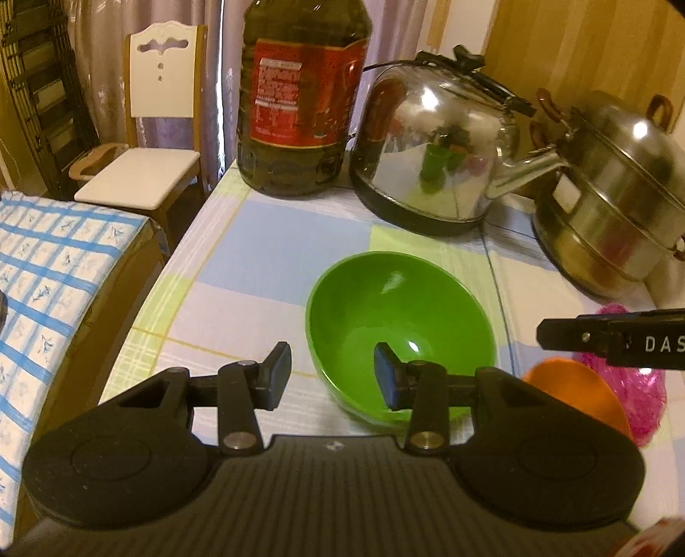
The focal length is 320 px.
depth to the green bowl @ (397,325)	11.2 inches.
depth to point (263,147)	14.7 inches.
depth to point (444,503)	1.6 inches.
depth to point (223,125)	54.1 inches.
depth to point (228,268)	13.1 inches.
depth to point (398,165)	14.8 inches.
real distance the green bowl @ (397,325) to point (109,110)	78.7 inches.
farther from camera (point (464,173) vs point (109,110))	Point (109,110).
